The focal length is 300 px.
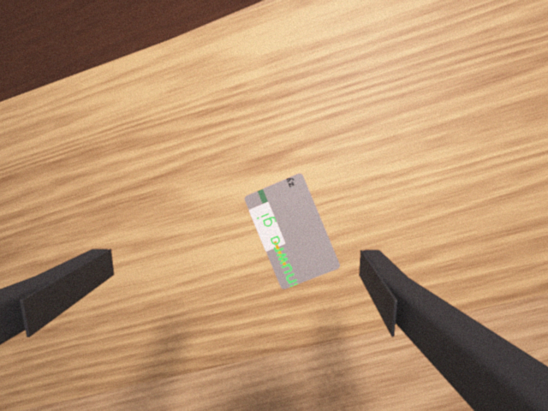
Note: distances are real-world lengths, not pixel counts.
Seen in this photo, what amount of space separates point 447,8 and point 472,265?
203 millimetres

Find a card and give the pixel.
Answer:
(292, 231)

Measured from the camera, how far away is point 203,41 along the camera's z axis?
262 millimetres

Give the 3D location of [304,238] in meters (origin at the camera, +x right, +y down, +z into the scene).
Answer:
(0.026, 0.028, 0.252)

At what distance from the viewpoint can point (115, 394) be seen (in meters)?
0.290

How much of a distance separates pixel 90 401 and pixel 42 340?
7.3 centimetres

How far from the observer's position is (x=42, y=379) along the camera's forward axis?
303 mm

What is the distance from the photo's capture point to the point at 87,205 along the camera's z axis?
0.943 feet

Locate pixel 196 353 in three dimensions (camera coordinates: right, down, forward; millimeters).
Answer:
(-68, 131, 274)

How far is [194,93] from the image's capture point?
0.265m

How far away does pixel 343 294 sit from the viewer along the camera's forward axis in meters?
0.248

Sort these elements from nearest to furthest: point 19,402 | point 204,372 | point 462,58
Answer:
point 462,58 → point 204,372 → point 19,402

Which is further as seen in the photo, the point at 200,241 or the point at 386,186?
the point at 200,241

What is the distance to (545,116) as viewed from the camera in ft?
0.707

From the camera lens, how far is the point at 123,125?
0.278 meters

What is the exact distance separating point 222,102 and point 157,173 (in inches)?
3.32

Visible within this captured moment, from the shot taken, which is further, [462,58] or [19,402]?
[19,402]

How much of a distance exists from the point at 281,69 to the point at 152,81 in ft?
0.373
